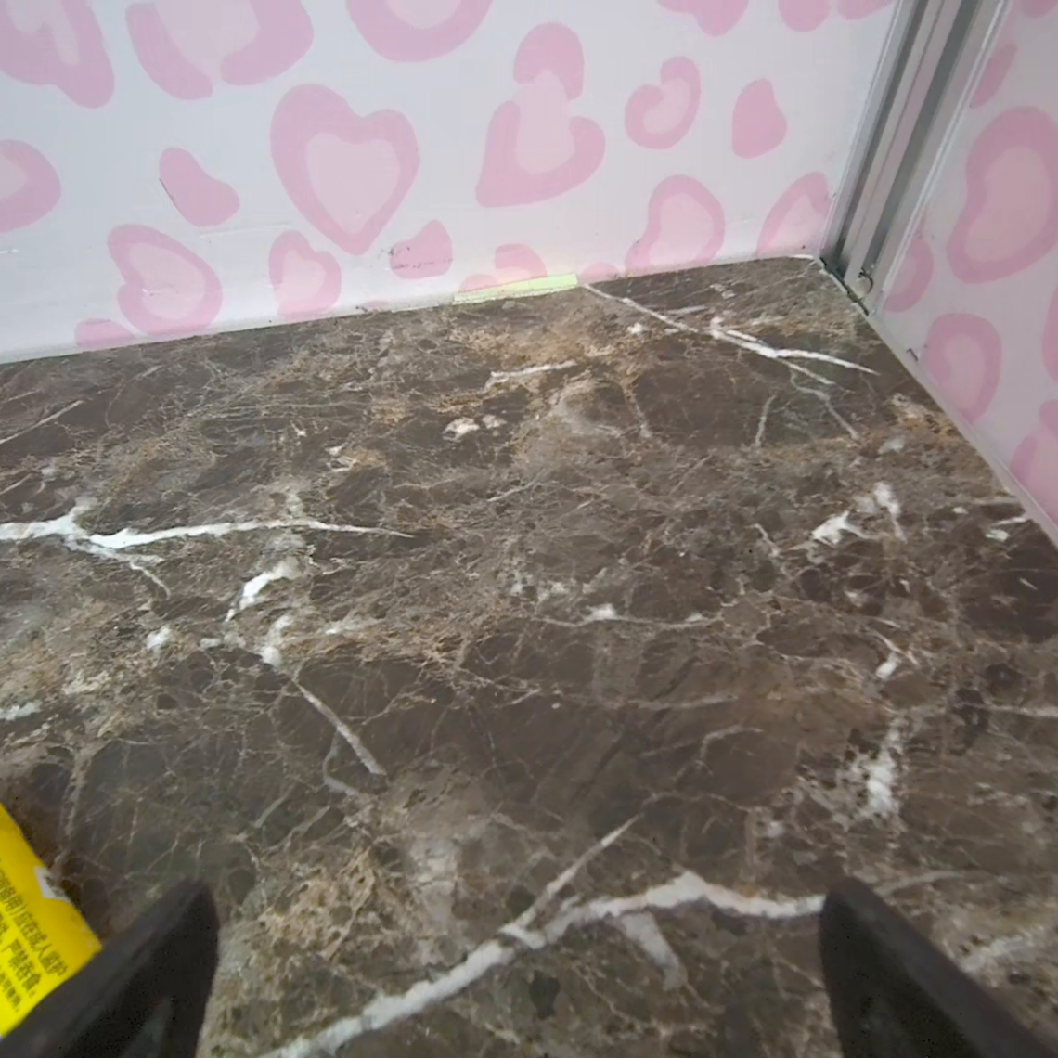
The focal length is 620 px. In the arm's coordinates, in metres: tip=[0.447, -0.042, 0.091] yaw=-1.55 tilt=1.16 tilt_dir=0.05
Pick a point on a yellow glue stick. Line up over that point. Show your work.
Yellow glue stick: pixel (14, 941)
Going straight down, the gripper lands at: (536, 997)
Offset right in the picture ≈ -0.124 m
Offset up in the picture ≈ 0.007 m
Picture right, in the arm's axes = (cos(yaw), sin(yaw)) = (cos(-1.55), sin(-1.55)) = (0.021, -1.000)
Picture up, in the arm's axes = (-sin(yaw), cos(yaw)) = (1.000, 0.021)
Move = offset right * picture right + offset up * picture up = -0.124 * (0.021, -1.000) + 0.007 * (1.000, 0.021) = (0.004, 0.124) m
New position = tip + move = (0.447, -0.042) + (0.004, 0.124) = (0.451, 0.082) m
Length of the move = sqrt(0.004^2 + 0.124^2) = 0.124 m
Lined up to begin with (within 0.02 m)? 0.124 >= 0.02, so no
